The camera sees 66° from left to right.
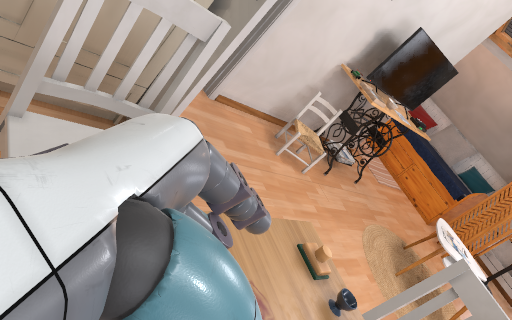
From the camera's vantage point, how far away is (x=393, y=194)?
15.314ft

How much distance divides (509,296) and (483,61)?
2.966 metres

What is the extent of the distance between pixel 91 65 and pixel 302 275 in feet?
4.233

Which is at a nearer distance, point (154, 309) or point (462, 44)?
point (154, 309)

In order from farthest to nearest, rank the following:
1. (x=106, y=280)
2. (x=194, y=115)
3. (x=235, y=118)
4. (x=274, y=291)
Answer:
(x=235, y=118) > (x=194, y=115) > (x=274, y=291) > (x=106, y=280)

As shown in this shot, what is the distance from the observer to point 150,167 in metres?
0.111

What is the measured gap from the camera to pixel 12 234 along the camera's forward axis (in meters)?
0.071

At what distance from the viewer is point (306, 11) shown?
2660 mm

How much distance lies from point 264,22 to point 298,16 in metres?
0.235

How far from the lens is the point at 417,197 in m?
4.926

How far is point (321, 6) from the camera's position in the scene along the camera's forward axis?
105.42 inches

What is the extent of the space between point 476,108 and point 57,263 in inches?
235.78

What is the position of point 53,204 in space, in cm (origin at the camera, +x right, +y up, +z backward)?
(-4.1, -0.9, -8.0)

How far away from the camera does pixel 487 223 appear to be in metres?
4.118

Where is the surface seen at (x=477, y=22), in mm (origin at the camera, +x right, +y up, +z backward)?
(1987, 1233, -3539)

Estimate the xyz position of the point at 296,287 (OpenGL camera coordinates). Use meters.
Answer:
(0.083, -0.262, -0.809)

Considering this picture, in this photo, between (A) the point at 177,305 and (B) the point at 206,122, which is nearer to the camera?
(A) the point at 177,305

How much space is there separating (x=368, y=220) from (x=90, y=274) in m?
3.653

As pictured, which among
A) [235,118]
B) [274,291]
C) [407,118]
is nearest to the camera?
[274,291]

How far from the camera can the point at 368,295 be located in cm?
262.9

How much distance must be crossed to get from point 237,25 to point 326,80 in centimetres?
186.4

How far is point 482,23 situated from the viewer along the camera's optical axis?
11.751 ft

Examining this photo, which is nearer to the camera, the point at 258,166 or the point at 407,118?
the point at 258,166
